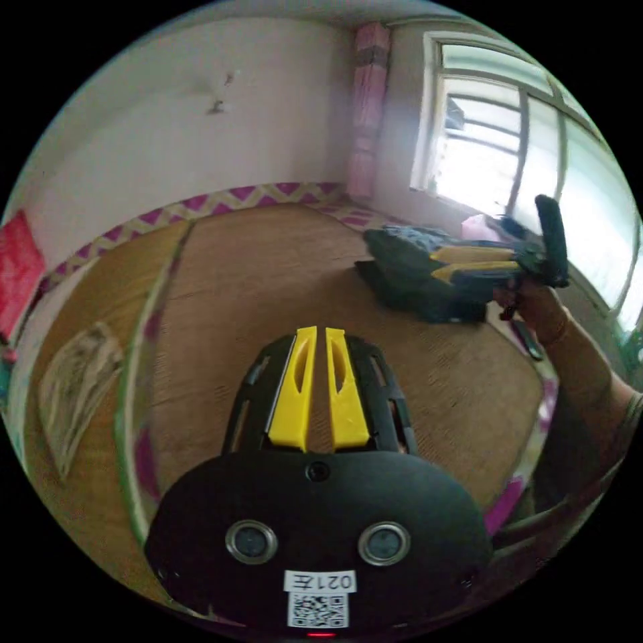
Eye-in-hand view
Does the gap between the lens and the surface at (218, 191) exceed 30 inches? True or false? True.
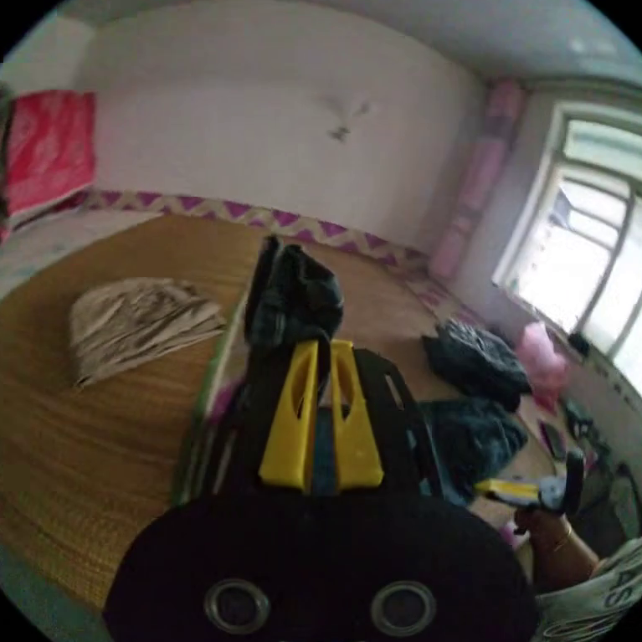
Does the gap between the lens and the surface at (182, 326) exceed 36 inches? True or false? False.
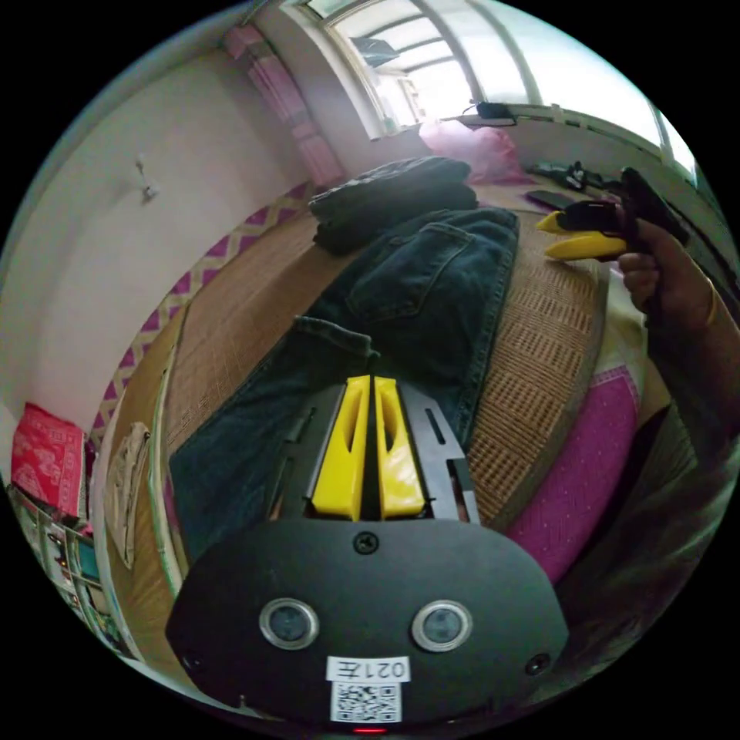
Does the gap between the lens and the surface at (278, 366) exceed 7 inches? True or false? True.
